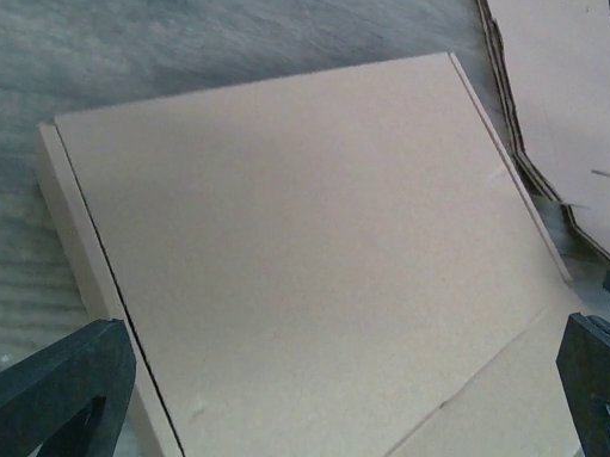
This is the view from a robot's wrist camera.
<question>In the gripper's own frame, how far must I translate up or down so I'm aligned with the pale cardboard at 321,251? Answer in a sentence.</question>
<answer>It's 5 cm down.</answer>
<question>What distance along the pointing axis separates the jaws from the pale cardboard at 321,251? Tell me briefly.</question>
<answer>11 cm in the pointing direction.</answer>
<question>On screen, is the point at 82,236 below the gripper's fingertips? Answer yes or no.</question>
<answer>No.</answer>
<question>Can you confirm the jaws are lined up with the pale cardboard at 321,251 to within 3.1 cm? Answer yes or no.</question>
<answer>No.</answer>
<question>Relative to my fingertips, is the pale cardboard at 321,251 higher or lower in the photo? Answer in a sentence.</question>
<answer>In the photo, the pale cardboard at 321,251 appears higher than the fingertips.</answer>
